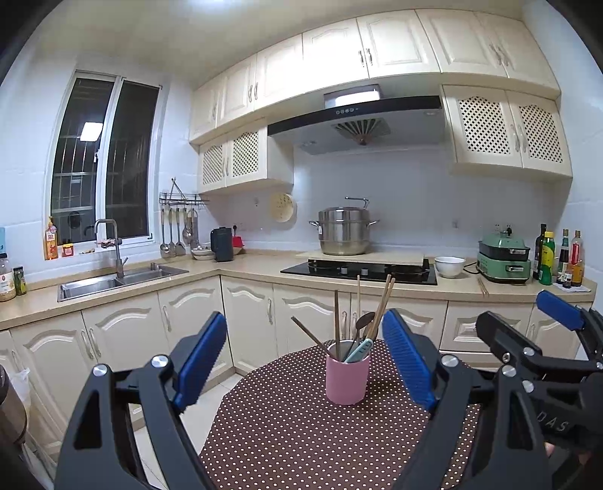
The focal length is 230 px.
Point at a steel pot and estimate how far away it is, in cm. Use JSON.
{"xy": [344, 228], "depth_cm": 114.5}
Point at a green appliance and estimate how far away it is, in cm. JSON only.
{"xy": [499, 266], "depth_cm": 71.4}
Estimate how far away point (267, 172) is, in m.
1.398
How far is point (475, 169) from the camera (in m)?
0.880
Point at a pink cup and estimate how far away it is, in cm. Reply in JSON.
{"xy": [346, 380], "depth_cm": 36.2}
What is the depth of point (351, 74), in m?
0.914
